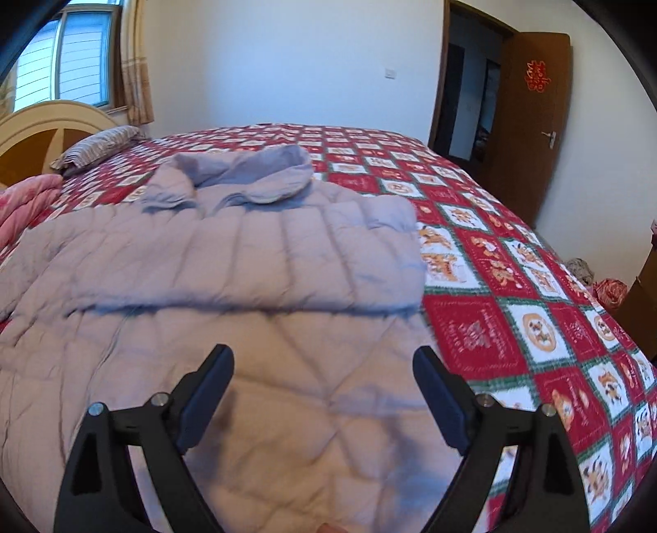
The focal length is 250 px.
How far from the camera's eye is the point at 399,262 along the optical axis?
0.205 metres

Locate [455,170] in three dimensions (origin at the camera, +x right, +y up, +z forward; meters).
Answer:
(0.411, 0.335, 0.643)

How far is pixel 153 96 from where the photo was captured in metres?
1.317

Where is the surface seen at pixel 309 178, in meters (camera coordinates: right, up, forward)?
(-0.015, 0.134, 0.316)

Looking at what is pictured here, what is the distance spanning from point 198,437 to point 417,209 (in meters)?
0.412

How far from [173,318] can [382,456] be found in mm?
158

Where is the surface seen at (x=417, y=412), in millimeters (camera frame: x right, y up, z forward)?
(57, -79, 127)

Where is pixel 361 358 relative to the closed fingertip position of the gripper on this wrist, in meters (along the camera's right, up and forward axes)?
(0.025, -0.014, 0.026)

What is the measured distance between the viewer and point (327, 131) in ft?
3.264

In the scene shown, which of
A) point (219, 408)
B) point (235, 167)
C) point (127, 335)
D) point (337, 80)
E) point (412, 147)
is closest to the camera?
point (219, 408)

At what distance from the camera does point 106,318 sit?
0.489 feet

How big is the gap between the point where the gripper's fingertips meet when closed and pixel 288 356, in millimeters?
31

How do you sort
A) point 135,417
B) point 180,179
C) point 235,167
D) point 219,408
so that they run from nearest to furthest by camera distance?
point 135,417 → point 219,408 → point 180,179 → point 235,167

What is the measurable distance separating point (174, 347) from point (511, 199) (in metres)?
2.621

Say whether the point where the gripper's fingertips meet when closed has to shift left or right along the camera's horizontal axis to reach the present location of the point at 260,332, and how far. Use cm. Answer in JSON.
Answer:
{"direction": "left", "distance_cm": 4.1}

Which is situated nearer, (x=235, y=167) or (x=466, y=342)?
(x=466, y=342)

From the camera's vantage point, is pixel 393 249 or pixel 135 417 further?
pixel 393 249

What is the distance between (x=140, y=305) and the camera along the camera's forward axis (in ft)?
0.527

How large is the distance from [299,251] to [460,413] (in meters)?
0.174

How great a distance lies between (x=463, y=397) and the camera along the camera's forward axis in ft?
0.225

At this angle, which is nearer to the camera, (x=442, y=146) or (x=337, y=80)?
(x=337, y=80)

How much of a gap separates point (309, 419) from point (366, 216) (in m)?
0.199

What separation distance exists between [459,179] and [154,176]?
0.697 meters

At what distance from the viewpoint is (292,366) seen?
145 millimetres

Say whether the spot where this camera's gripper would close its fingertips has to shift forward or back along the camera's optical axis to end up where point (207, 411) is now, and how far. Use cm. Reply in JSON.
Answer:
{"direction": "back", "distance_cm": 5.2}

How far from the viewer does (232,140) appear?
0.795 m

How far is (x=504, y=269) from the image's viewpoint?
0.894 ft
